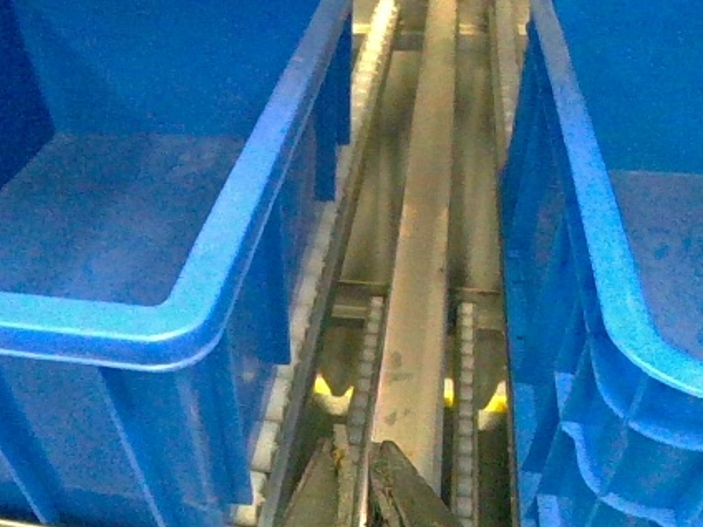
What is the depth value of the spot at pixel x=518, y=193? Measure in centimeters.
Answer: 52.6 cm
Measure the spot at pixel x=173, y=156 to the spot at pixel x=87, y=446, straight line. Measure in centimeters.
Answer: 44.7 cm
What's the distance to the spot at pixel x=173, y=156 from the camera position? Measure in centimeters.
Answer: 67.0 cm
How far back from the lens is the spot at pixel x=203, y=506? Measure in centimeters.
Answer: 29.5 cm
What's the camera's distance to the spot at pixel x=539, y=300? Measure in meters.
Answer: 0.400 m
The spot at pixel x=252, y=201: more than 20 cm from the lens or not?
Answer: Yes
